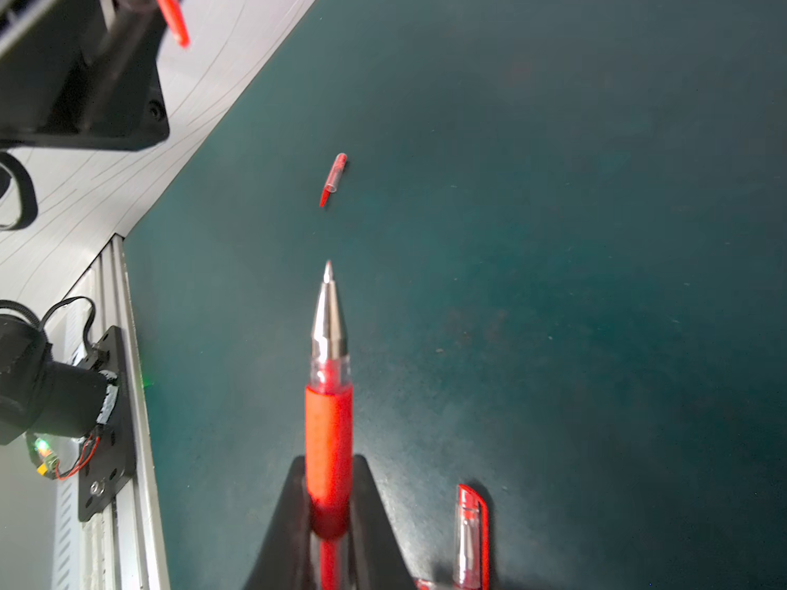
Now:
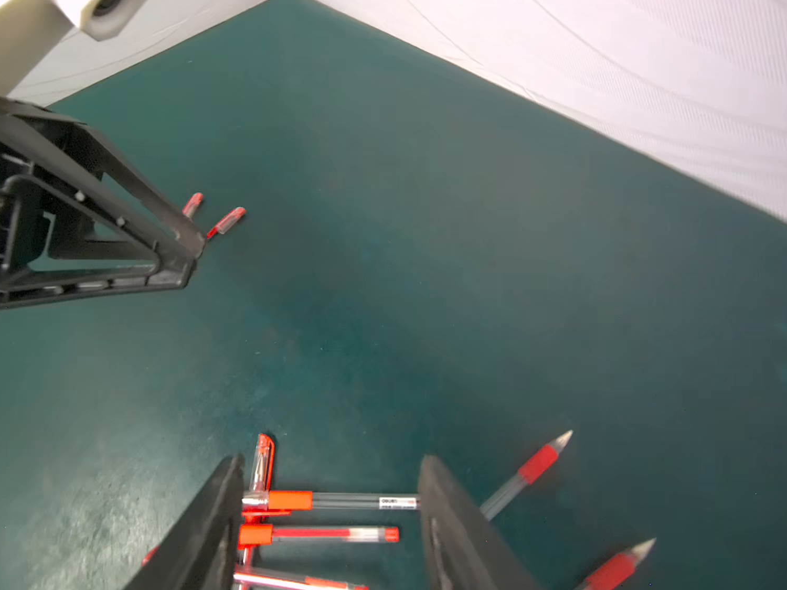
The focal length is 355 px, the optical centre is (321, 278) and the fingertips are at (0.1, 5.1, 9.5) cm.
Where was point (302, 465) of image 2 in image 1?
[547, 552]
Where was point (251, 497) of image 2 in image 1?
out of view
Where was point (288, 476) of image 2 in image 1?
[521, 568]
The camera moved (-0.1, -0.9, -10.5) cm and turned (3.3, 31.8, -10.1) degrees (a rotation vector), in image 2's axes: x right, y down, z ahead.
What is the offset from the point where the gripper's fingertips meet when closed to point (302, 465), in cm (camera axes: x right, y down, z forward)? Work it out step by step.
In image 1: (547, 552)
Lens distortion: small
Without the rotation = (547, 552) rotated by (-3.3, -31.8, 10.1) degrees = (284, 562)
Shift in y = 562 - 465 = 97 px
Pixels from centre = 562 - 278 = 284 px
Depth = (focal length * move down - pixels from centre * move ahead) / shift = (355 * (-0.9) - 284 * (-10.5)) / 97 = (-319.5 - (-2982)) / 97 = 2662.5 / 97 = 27.4 cm
Right of the camera ≈ -1.5 cm
Down from the camera ≈ 13.5 cm
Offset = (right, down, depth) - fingertips = (-1.5, 13.5, 27.4) - (0.1, 5.1, 9.5) = (-1.6, 8.4, 17.9) cm
If I closed now, would that point be between the fingertips? no
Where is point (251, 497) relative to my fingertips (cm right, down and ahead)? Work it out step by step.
In image 1: out of view, so can't triangulate
Depth ≈ 25.2 cm
Right of the camera ≈ -5.1 cm
Down from the camera ≈ 14.6 cm
Offset = (right, down, depth) - fingertips = (-5.1, 14.6, 25.2) - (0.1, 5.1, 9.5) = (-5.2, 9.5, 15.7) cm
If I closed now, would that point be between the fingertips? no
